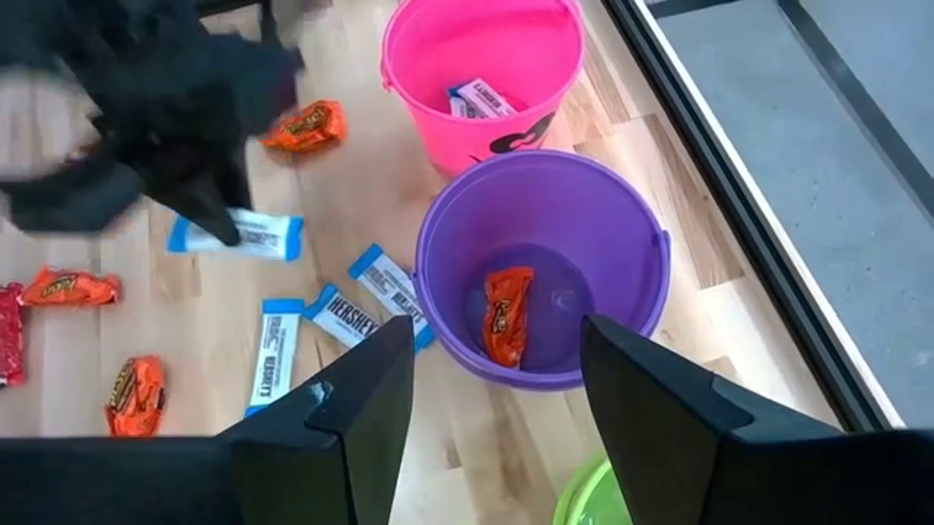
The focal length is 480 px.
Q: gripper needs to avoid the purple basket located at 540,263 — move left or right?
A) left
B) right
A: A
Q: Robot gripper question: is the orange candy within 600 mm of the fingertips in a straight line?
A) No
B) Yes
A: B
